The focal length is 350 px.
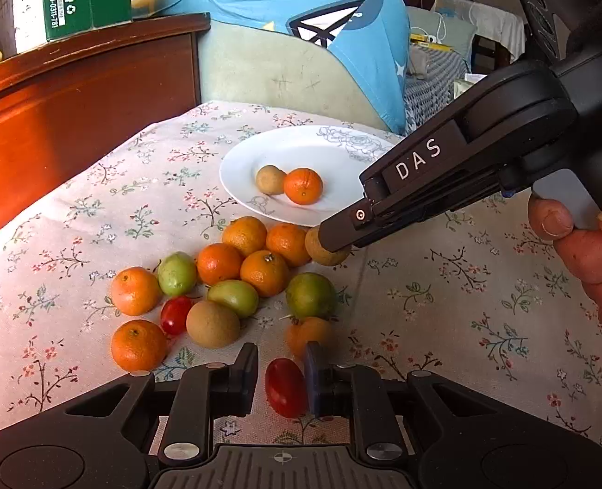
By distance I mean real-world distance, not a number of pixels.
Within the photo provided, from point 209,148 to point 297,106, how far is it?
162 mm

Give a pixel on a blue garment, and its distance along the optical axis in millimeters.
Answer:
(305,16), 394 millimeters

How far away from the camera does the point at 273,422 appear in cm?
15.6

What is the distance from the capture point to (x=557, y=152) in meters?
0.10

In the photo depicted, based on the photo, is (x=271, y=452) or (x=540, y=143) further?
(x=540, y=143)

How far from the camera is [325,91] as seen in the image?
17.72 inches

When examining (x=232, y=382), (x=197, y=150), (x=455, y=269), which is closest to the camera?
(x=232, y=382)

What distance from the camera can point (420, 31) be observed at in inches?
58.78

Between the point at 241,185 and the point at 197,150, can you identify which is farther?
the point at 197,150

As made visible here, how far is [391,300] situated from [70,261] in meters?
0.25

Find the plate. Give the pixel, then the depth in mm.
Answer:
[330, 151], 387 mm

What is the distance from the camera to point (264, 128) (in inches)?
17.43

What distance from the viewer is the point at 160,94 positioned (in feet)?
1.48

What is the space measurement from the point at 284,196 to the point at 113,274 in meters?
0.16

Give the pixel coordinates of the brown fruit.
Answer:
(323, 252)

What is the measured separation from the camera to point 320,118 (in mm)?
457

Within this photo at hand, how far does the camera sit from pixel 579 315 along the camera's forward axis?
220mm

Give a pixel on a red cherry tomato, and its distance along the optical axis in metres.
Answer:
[286,386], 0.137 metres

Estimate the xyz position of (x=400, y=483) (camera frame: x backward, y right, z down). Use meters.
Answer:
(-0.049, 0.018, 0.042)

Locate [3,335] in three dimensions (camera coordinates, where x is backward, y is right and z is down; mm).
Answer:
(-175, -215, 62)

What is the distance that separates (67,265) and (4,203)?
0.16 meters
